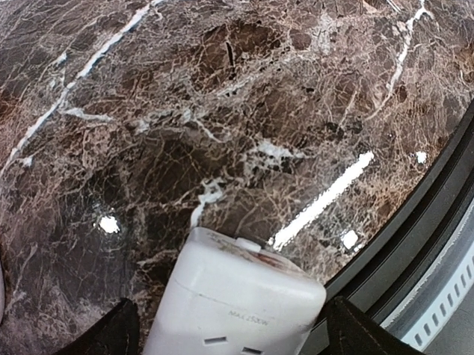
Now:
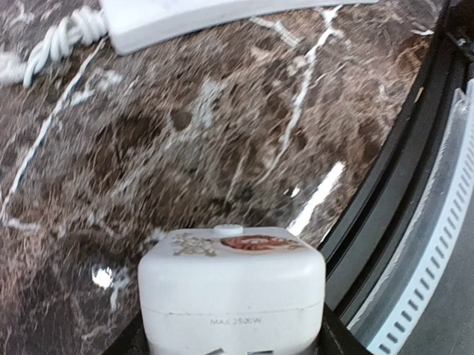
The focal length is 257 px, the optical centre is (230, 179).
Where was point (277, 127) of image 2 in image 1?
[385, 74]
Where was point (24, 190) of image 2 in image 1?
[98, 76]
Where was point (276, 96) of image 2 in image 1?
[384, 47]
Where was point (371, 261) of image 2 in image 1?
[442, 224]
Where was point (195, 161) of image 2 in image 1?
[313, 82]
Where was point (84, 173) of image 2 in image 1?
[185, 66]
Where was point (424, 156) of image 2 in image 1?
out of view
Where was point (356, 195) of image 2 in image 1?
[438, 158]
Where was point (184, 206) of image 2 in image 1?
[298, 122]
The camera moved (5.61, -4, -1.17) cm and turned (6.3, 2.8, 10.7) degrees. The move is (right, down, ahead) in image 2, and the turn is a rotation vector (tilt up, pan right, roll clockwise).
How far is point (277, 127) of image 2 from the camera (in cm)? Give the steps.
Same point in image 1: (385, 74)
Lens distortion: too large to triangulate
Depth by eye ≈ 17.7 cm
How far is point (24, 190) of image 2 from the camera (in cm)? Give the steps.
Same point in image 1: (98, 76)
Lens distortion: too large to triangulate
Depth by eye ≈ 14.7 cm
